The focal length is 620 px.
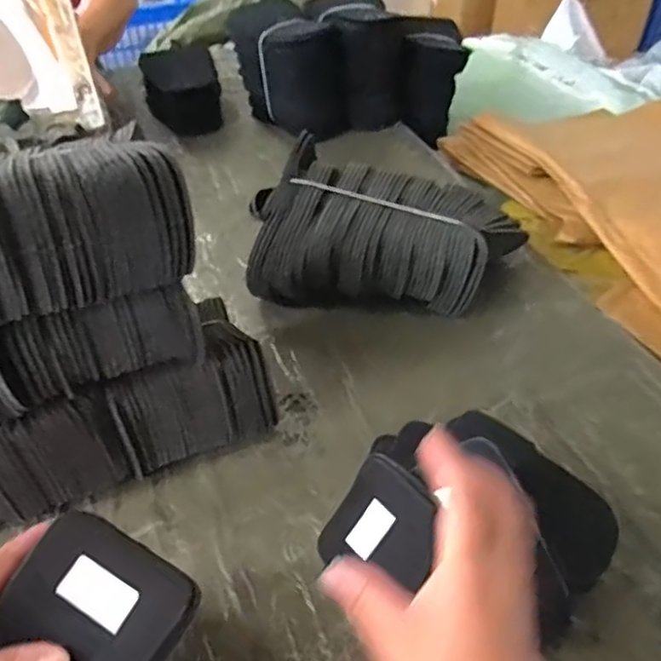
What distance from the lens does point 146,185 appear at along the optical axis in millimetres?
385

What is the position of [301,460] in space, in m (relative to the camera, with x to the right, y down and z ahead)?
(-0.024, 0.111, 0.531)

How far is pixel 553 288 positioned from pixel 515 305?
2.01 inches

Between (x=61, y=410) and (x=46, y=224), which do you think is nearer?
(x=46, y=224)

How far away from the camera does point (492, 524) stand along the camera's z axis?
31.1cm

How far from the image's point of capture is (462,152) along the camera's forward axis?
0.867m

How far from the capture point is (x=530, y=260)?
691 mm

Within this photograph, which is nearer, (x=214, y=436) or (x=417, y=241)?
(x=214, y=436)

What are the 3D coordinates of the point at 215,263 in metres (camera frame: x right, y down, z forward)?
(-0.137, -0.079, 0.735)

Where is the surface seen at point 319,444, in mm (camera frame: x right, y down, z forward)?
(-10, 99, 542)

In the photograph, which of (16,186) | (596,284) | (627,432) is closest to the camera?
(16,186)

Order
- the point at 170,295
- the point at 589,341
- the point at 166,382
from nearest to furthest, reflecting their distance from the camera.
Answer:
the point at 170,295, the point at 166,382, the point at 589,341

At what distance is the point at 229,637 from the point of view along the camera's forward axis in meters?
0.427

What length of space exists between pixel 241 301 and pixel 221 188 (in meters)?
0.236

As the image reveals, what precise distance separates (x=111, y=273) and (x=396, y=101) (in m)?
0.660

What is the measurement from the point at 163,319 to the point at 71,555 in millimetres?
167

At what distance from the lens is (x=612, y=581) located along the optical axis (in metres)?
0.448

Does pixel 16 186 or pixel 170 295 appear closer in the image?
pixel 16 186

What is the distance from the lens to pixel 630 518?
0.479 m

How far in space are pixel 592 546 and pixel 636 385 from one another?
0.194 meters

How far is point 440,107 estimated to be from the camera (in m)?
0.951

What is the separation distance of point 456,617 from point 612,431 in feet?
1.013

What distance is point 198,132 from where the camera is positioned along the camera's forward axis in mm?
927
